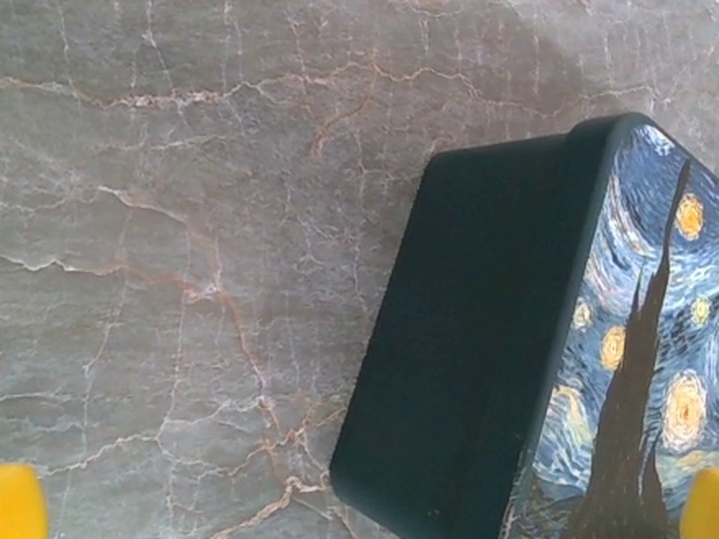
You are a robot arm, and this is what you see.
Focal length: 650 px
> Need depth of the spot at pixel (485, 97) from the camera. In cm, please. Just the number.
23.6
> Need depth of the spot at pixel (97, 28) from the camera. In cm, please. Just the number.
16.0
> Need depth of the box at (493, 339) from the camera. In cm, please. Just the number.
16.7
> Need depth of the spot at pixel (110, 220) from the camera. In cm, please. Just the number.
16.4
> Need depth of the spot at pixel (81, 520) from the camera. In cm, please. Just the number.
16.3
